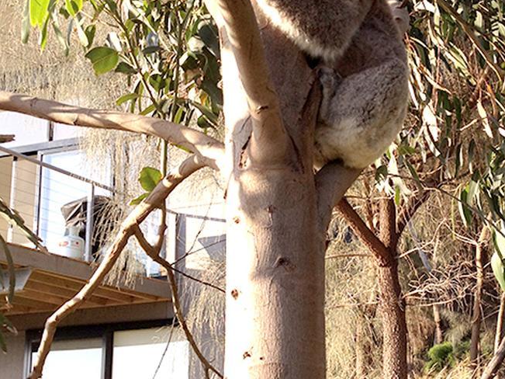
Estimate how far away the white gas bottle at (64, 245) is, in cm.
659.4
